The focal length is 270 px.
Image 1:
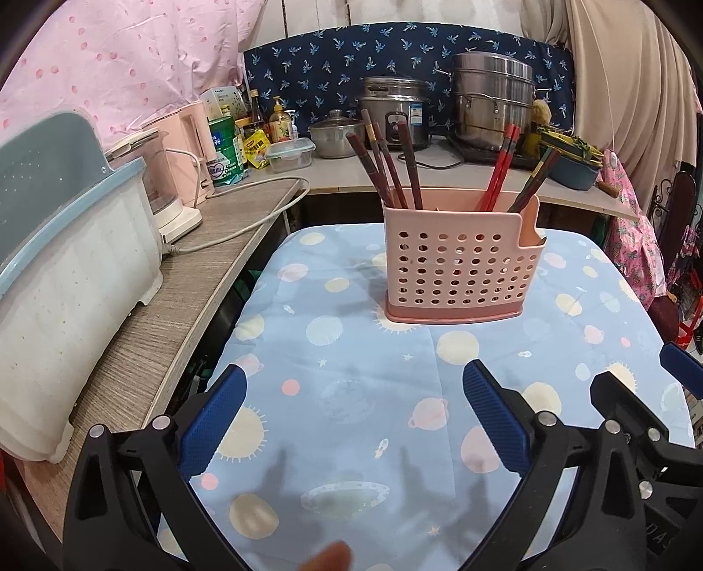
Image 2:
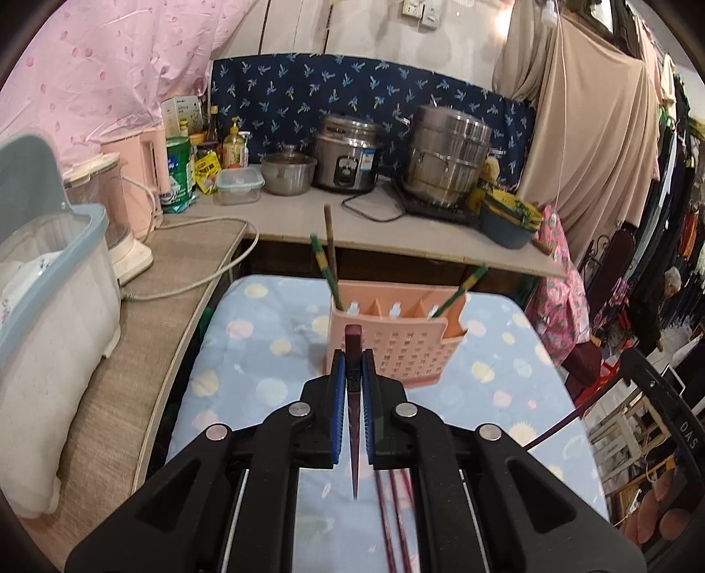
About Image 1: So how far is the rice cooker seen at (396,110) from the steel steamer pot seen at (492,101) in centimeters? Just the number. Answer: 30.5
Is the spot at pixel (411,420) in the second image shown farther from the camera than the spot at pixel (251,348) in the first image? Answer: no
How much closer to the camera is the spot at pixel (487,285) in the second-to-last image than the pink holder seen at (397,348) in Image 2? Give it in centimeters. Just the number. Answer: 5.1
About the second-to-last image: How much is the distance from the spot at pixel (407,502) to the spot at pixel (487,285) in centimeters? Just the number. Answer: 23.7
